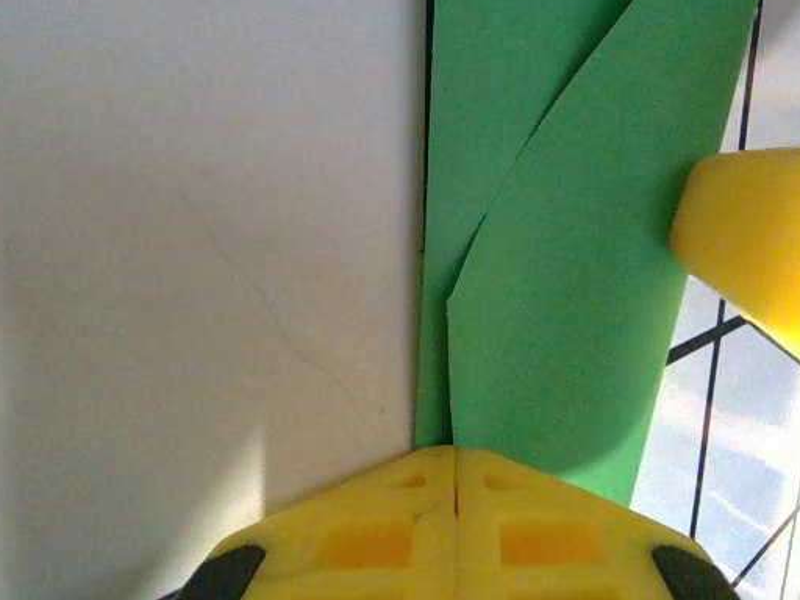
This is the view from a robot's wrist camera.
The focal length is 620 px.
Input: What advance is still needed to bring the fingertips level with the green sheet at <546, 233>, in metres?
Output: 0.016 m
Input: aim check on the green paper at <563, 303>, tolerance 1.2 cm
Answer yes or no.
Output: no
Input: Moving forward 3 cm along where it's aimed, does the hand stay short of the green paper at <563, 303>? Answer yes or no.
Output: no
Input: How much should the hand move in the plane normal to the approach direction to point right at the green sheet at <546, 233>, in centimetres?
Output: right 1.5 cm and up 3.4 cm
